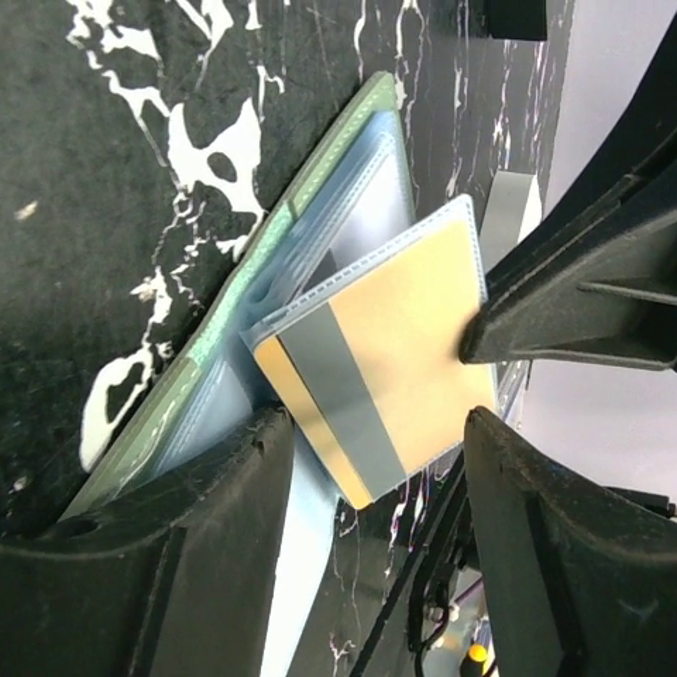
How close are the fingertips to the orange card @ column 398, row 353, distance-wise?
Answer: 1.6 centimeters
